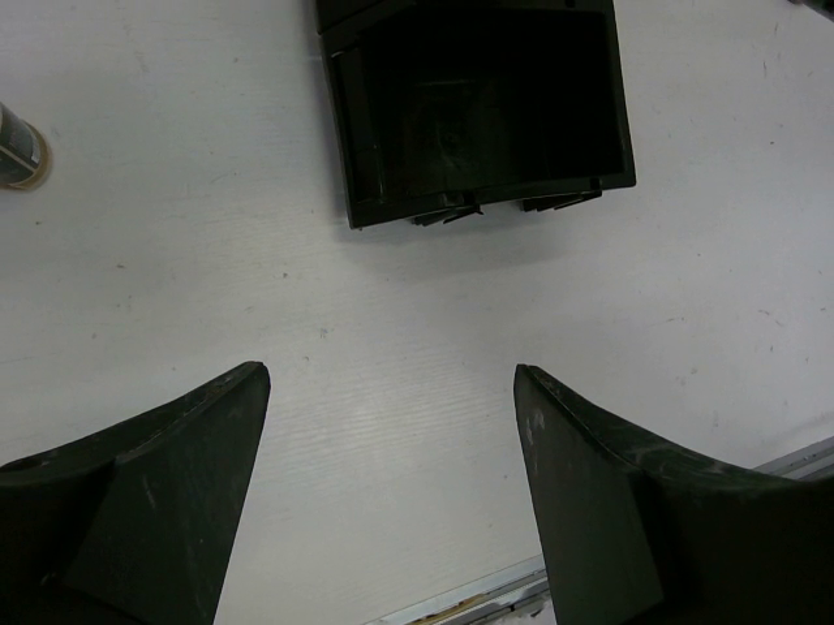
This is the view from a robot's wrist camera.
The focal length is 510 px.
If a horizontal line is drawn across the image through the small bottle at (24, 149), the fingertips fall below it.
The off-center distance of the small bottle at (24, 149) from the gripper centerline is 186 mm left.
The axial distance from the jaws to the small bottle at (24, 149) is 141 mm.
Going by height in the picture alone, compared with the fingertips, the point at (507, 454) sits lower.
